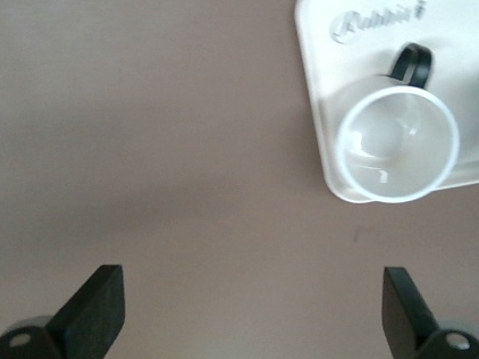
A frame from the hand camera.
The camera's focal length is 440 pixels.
Q: Does the left half of the photo contain more or less of the tray located at x=467, y=2 than the right half?
A: less
Q: Turning the image 90 degrees clockwise, in which half would the black handle located at x=411, y=68 land, top or bottom?
A: bottom
Q: Sideways bump of the black handle located at x=411, y=68 with the gripper: trailing edge is left or right, camera view?
A: left
